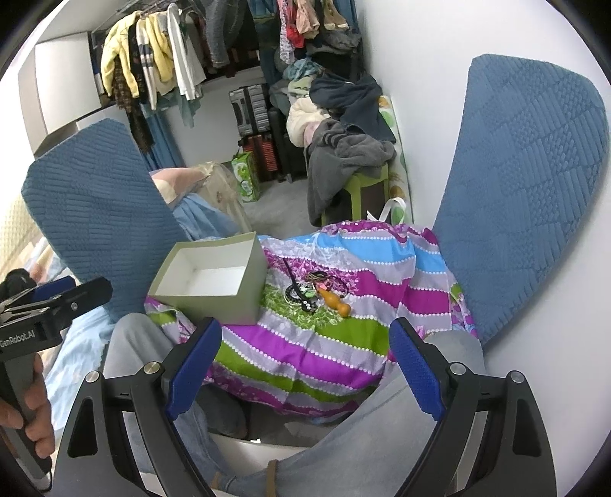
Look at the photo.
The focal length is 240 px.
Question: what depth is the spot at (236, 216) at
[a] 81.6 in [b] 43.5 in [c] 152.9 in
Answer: [b]

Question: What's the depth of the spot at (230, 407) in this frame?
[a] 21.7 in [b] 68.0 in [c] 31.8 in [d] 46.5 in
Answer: [a]

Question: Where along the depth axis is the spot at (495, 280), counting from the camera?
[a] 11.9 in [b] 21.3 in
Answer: [a]

